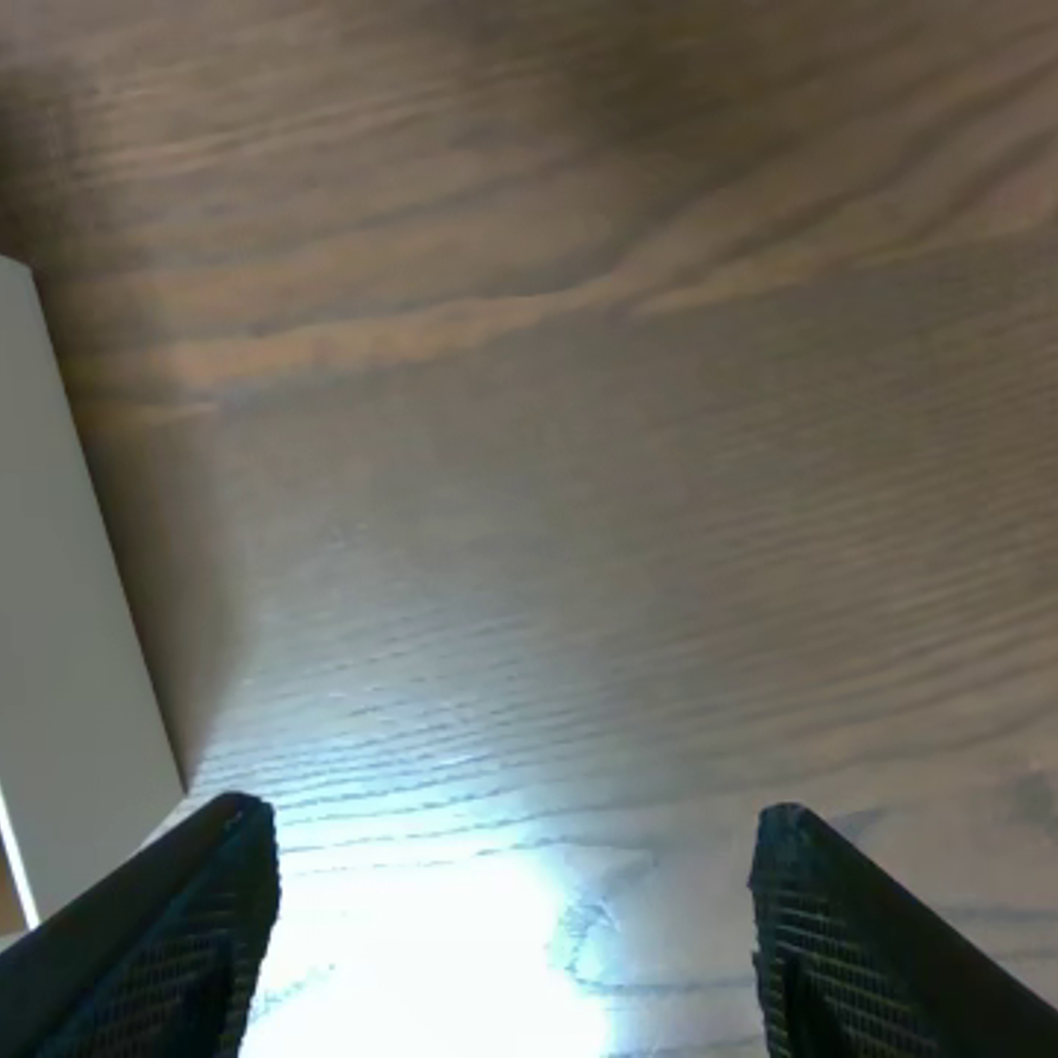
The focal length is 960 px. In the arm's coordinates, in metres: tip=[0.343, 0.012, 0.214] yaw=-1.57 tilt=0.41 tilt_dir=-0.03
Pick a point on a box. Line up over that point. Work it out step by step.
Box: pixel (19, 559)
Where the gripper would land: (503, 616)
Offset right in the picture ≈ -0.129 m
Offset up in the picture ≈ 0.021 m
Picture right, in the arm's axes = (cos(yaw), sin(yaw)) = (cos(-1.57), sin(-1.57)) = (0.001, -1.000)
Picture up, in the arm's axes = (-sin(yaw), cos(yaw)) = (1.000, 0.001)
Move = offset right × picture right + offset up × picture up = -0.129 × (0.001, -1.000) + 0.021 × (1.000, 0.001) = (0.021, 0.129) m
Target = tip + move = (0.343, 0.012) + (0.021, 0.129) = (0.364, 0.141) m
Distance to move = √(0.021² + 0.129²) = 0.131 m
Lined up before moving (within 0.02 m)? 0.131 ≥ 0.02, so no
